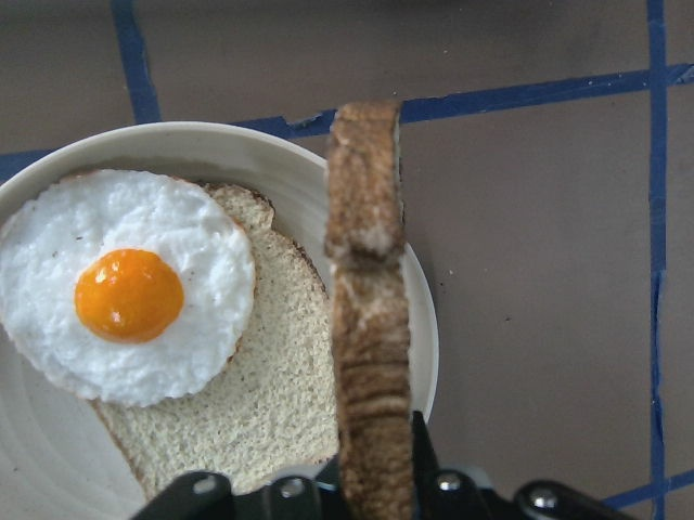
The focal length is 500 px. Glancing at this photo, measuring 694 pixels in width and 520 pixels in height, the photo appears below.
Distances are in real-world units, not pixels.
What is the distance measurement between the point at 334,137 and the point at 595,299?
0.678 feet

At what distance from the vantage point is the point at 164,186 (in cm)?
18.5

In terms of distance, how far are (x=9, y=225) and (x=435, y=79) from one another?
179 mm

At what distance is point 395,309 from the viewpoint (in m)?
0.100

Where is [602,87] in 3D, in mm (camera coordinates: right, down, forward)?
(123, -84, 245)

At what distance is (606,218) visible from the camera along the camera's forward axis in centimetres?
25.9

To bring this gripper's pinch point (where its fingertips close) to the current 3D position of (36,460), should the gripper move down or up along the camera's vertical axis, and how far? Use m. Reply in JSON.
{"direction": "down", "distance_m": 0.024}

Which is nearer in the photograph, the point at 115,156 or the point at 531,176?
the point at 115,156

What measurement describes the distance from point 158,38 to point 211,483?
168 mm

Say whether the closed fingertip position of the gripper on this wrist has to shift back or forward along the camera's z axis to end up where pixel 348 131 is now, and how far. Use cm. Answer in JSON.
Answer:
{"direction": "back", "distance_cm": 4.5}

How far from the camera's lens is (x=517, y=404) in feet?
0.873

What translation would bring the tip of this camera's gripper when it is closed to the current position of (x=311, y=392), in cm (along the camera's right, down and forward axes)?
(-2.8, -0.1, 5.7)

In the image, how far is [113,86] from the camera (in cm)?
19.6

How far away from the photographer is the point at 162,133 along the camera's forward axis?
179 millimetres

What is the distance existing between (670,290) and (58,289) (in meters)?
0.297

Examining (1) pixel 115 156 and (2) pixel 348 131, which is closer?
(2) pixel 348 131

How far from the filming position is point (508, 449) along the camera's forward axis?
0.884 feet

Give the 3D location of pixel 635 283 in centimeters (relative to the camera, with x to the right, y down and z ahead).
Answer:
(15.4, 1.2, 27.0)

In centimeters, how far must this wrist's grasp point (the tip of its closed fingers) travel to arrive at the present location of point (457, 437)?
11.5

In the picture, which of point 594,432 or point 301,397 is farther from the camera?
point 594,432

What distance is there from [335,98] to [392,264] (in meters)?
0.136

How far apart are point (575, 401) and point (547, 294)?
66mm

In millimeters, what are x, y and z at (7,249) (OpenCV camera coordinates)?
(-120, -4, 176)

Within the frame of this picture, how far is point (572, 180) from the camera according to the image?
0.250 metres

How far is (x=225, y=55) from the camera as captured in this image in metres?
0.204

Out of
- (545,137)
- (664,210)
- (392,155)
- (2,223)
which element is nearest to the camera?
(392,155)

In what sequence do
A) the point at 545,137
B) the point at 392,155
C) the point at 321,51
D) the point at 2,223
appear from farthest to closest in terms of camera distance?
1. the point at 545,137
2. the point at 321,51
3. the point at 2,223
4. the point at 392,155
